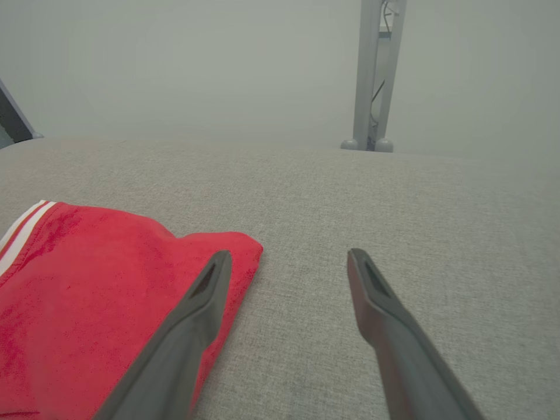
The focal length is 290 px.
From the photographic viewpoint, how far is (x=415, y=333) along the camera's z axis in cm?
7.0

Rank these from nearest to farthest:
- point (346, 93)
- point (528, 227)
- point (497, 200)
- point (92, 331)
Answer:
point (92, 331), point (528, 227), point (497, 200), point (346, 93)

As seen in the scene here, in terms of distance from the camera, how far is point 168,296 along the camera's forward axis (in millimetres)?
180

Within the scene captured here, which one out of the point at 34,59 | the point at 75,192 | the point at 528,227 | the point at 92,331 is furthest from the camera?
the point at 34,59

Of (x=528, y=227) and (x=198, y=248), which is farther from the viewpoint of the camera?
(x=528, y=227)

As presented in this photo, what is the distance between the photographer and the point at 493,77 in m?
0.516

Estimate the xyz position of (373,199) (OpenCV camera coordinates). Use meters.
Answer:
(0.092, -0.010, 0.283)

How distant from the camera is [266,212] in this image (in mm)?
277

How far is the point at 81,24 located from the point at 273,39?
1.457 feet

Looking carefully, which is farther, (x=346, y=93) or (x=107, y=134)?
(x=107, y=134)

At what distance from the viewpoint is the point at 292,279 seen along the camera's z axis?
213mm

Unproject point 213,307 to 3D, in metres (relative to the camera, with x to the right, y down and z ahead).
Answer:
(-0.019, 0.028, 0.081)

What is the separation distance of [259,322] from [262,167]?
0.686 ft

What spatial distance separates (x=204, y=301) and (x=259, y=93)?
642mm

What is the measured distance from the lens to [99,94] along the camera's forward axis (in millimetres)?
761

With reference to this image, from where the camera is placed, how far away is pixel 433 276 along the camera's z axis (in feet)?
0.680

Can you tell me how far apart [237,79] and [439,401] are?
686 millimetres

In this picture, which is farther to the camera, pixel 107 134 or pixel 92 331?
pixel 107 134

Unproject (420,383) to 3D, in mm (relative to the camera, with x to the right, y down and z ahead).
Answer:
(30, 38, 58)

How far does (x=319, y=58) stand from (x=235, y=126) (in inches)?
9.88

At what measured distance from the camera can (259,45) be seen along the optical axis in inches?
23.42

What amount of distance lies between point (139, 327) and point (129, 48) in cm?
71.0

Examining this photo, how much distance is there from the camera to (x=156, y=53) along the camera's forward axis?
2.164 feet
